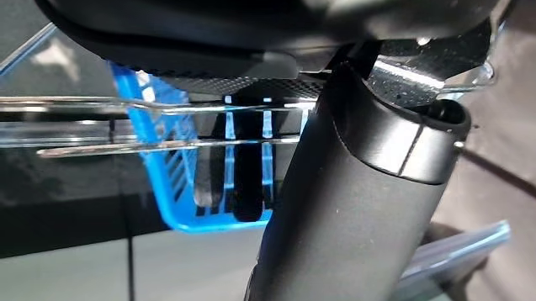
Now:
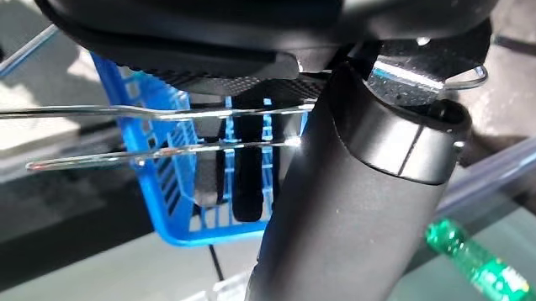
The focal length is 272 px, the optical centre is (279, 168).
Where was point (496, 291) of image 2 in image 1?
out of view
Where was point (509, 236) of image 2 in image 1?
out of view
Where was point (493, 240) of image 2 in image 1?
out of view
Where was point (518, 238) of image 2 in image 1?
out of view
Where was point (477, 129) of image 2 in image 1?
hidden
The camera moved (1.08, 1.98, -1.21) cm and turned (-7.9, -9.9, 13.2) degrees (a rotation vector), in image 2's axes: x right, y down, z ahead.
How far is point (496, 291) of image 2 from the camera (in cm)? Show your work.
Match in image 1: out of view, so can't triangulate
Estimated depth ≈ 43.9 cm
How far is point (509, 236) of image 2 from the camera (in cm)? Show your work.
Match in image 1: out of view, so can't triangulate
Estimated depth ≈ 72.0 cm
